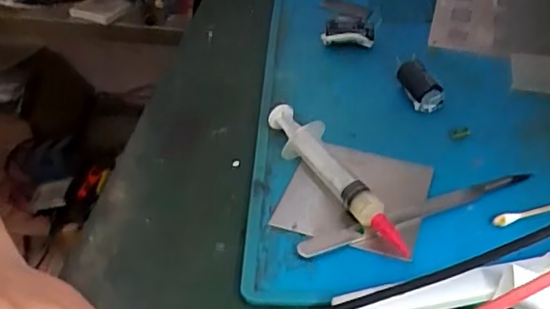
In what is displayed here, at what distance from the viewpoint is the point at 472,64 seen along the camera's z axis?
371mm

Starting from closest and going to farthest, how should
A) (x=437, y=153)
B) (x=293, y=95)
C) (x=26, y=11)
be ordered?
(x=437, y=153)
(x=293, y=95)
(x=26, y=11)

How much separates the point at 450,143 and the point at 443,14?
0.130 m

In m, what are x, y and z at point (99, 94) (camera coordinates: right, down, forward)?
(-0.457, -0.156, 1.611)

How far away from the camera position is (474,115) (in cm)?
33.1

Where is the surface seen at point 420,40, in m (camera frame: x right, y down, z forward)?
(0.100, -0.078, 0.399)

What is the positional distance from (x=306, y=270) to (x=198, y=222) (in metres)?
0.060

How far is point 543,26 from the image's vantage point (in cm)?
40.2

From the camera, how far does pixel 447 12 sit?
40.8 centimetres

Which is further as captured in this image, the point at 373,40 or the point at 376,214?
the point at 373,40

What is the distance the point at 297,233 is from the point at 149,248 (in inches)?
2.63

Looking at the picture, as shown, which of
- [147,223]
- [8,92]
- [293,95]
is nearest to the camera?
[147,223]

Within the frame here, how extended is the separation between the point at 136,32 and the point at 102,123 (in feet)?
2.231

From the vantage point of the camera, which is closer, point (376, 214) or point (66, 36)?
point (376, 214)

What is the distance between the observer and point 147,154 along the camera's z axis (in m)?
0.316

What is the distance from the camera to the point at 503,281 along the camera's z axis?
0.224 meters

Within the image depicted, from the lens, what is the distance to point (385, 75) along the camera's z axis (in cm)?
35.7

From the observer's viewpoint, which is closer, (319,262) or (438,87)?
(319,262)

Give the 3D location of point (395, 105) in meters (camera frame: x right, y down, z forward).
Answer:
(0.071, -0.029, 0.342)

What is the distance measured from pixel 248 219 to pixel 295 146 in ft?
0.155

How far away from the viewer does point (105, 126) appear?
62.38 inches

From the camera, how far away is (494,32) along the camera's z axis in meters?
0.400

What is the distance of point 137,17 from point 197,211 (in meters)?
0.849
